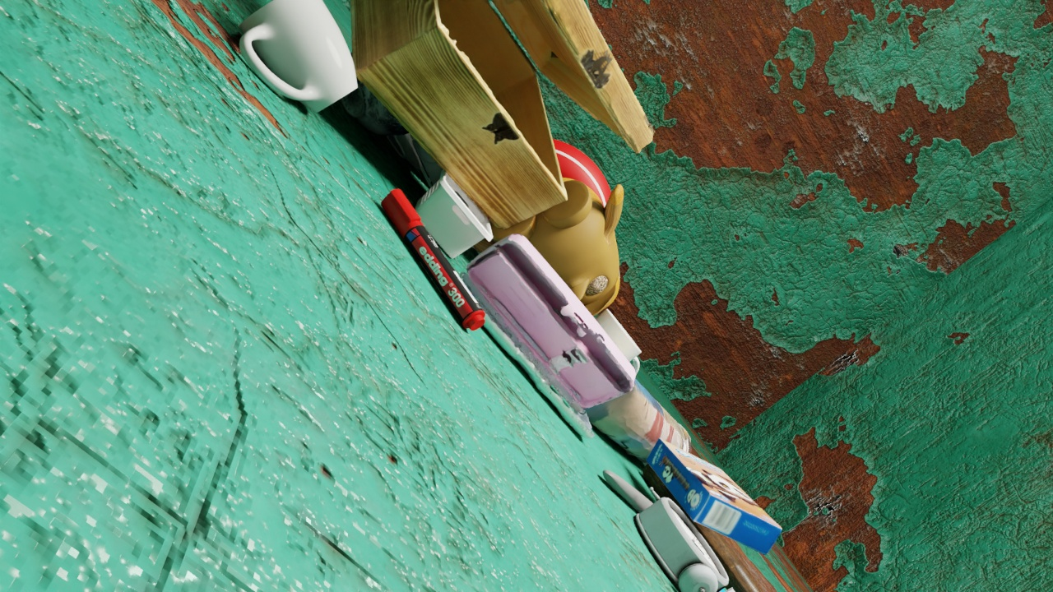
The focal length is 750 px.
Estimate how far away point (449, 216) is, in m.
0.805
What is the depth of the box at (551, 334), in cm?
72.5
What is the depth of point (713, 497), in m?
0.768
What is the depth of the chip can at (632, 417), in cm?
92.0
